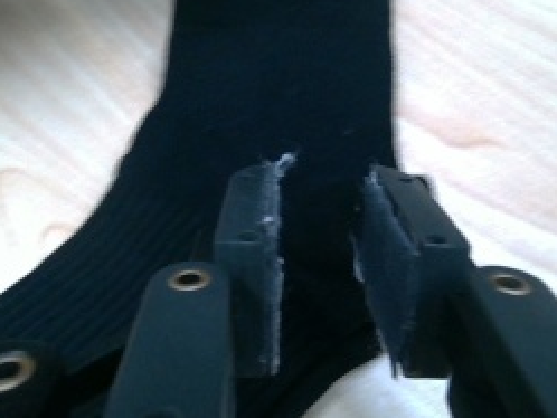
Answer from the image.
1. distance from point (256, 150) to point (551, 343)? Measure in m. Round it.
Estimated: 0.12 meters.
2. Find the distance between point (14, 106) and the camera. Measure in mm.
It's roughly 174 millimeters from the lens.
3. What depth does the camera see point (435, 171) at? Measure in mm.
159 millimeters from the camera.
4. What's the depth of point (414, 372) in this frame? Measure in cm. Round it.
That's 8 centimeters.
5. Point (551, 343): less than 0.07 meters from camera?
yes
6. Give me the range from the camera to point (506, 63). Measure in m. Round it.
Maybe 0.18 meters.
